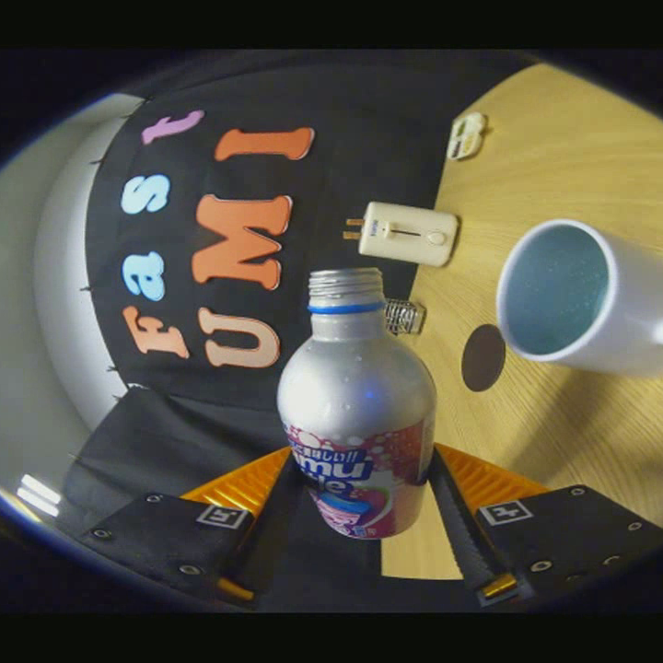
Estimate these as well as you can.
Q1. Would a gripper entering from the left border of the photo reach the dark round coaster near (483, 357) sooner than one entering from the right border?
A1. no

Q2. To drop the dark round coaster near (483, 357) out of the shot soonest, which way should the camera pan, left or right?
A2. left

